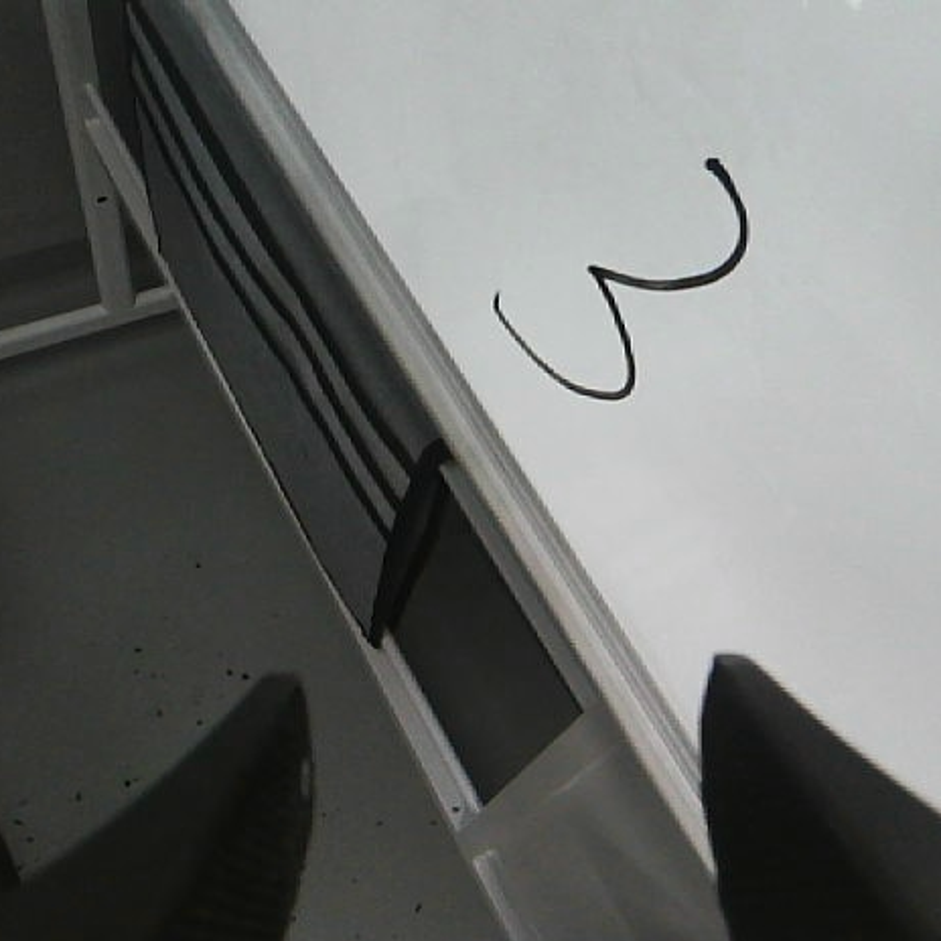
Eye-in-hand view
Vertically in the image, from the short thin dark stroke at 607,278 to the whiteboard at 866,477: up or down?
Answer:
down
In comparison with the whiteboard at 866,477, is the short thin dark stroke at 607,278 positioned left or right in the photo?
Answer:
left
